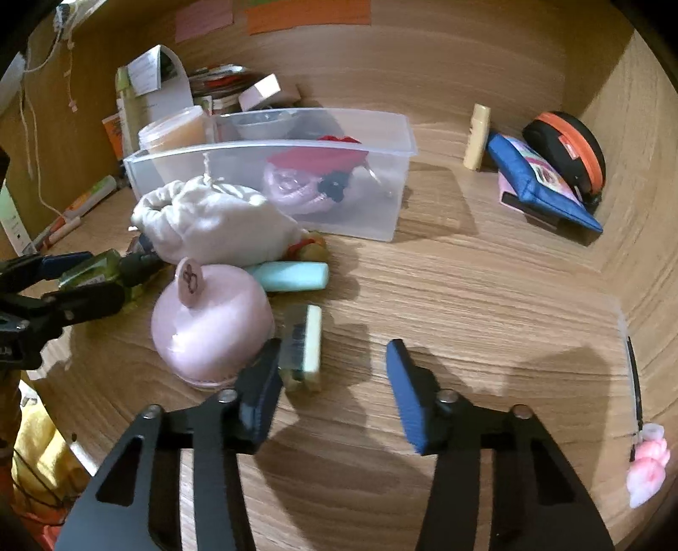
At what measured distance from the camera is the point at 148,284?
0.162 metres

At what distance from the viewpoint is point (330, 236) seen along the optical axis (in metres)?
0.199

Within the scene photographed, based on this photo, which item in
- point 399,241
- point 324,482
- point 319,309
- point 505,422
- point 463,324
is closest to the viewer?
point 505,422

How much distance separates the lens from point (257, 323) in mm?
107

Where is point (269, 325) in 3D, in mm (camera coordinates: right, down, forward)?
(-30, 20, 116)

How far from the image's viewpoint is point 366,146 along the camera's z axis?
144 millimetres

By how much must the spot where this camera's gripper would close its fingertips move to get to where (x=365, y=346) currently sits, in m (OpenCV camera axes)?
(0.015, -0.004, 0.003)

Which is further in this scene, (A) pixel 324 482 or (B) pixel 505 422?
(A) pixel 324 482

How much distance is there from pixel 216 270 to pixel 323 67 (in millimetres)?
388

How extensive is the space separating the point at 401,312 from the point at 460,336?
3.8 cm

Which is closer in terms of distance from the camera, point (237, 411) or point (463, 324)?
point (237, 411)

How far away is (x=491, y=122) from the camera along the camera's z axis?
296mm

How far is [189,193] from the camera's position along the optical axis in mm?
110

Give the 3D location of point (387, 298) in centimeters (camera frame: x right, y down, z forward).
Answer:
(3.2, 1.0, 15.5)

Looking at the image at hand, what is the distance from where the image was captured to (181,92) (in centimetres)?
25.6

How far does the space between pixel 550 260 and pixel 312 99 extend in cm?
40.6

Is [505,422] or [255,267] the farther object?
[255,267]

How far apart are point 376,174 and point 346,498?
174 mm

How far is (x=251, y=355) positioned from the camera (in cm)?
10.5

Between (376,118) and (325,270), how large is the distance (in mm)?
215

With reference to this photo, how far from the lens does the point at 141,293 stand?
15.3 cm

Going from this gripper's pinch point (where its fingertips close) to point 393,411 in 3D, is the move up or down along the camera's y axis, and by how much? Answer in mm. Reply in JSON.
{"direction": "down", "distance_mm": 22}

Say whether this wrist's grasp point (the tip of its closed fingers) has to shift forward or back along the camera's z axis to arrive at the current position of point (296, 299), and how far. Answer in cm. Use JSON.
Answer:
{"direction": "forward", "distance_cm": 2.5}

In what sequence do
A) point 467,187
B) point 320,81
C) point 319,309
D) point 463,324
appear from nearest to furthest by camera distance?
1. point 319,309
2. point 463,324
3. point 467,187
4. point 320,81

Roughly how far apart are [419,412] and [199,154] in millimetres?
208

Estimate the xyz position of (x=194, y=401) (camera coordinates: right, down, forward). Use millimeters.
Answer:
(-70, 59, 106)

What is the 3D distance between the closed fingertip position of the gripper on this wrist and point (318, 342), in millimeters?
28
